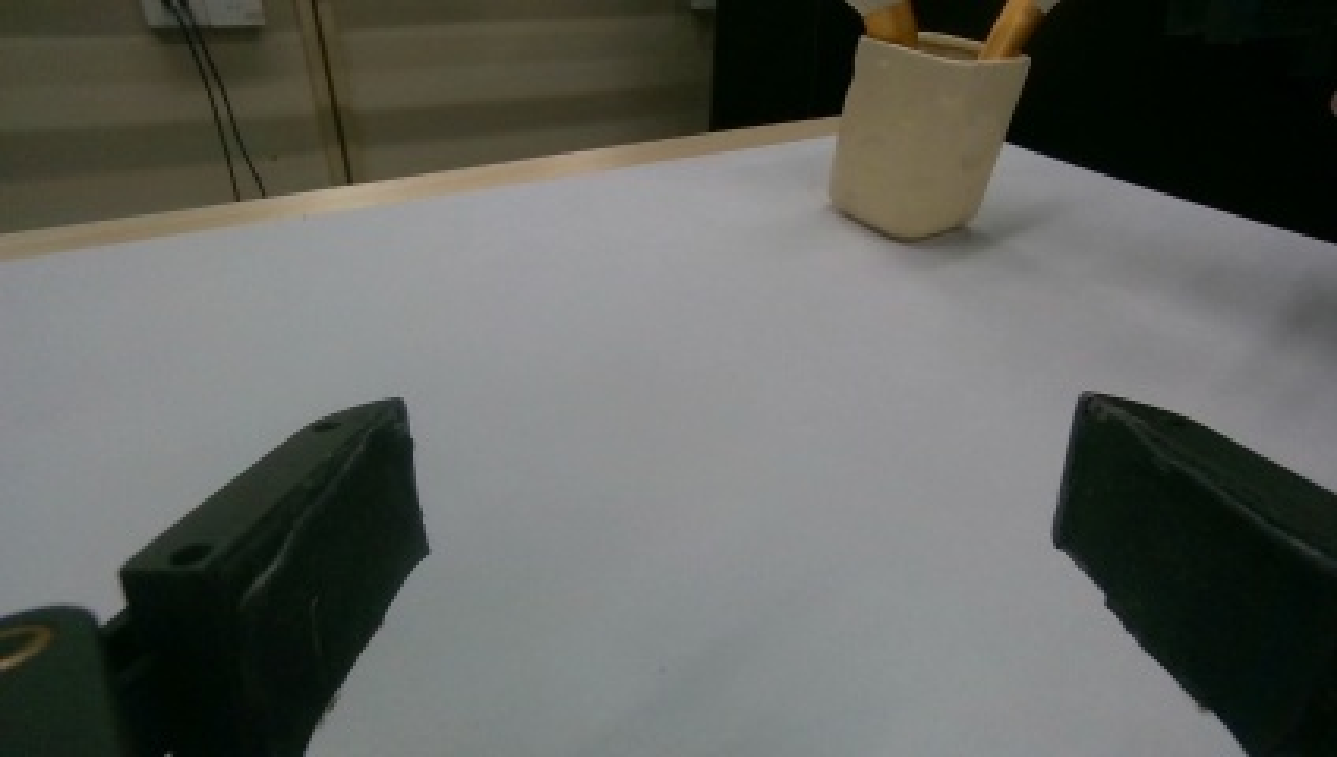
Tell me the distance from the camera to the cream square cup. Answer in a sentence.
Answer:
The depth of the cream square cup is 39.5 centimeters.
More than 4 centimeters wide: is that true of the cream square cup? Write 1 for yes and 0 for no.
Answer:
1
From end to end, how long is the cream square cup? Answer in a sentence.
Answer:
From one end to the other, the cream square cup is roughly 13.5 centimeters.
